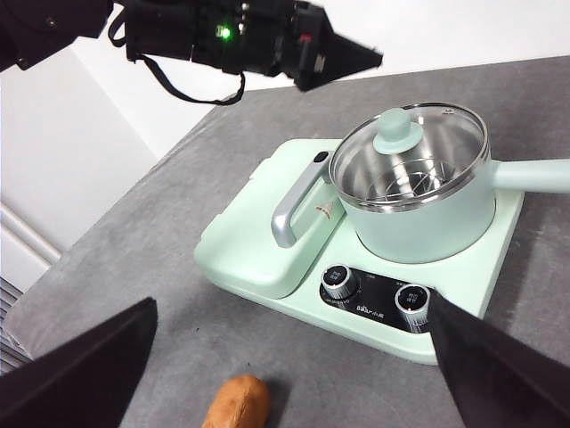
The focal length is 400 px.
Straight-line distance, the orange-brown potato at pixel <240, 405> to the lid at pixel <411, 156> (centimetres)? A rough figure will do.

30 cm

Give the true size of the lid at pixel <411, 156> along its longest axis. I need it in centimetres. A rough figure will do.

15 cm

